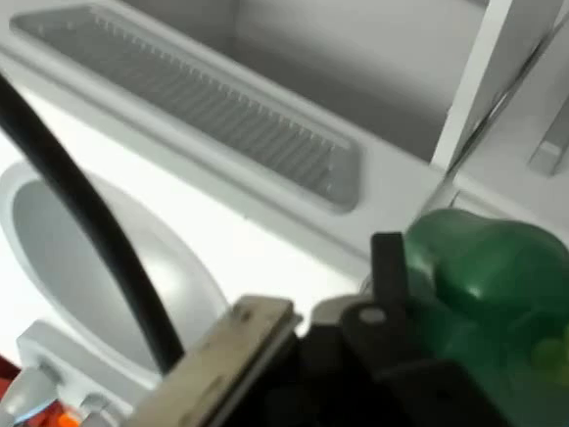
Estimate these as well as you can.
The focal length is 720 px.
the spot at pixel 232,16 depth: 23.1 in.
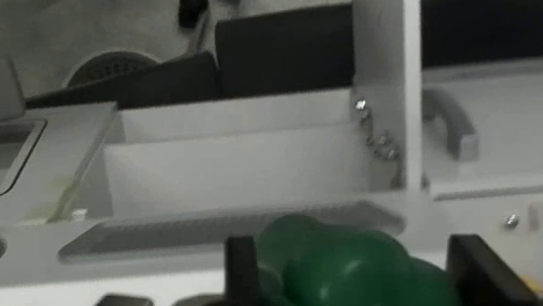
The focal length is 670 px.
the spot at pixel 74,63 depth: 47.1 in.
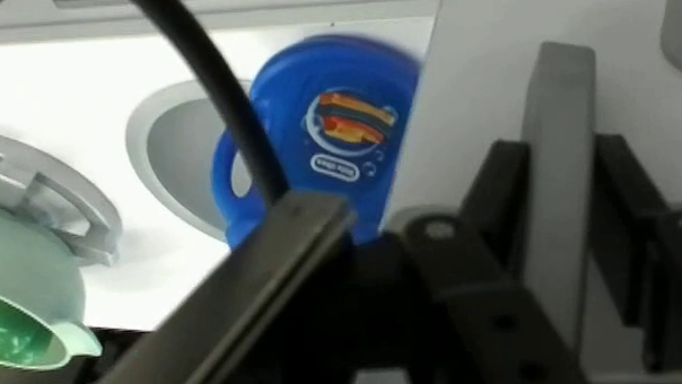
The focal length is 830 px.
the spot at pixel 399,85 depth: 13.1 in.
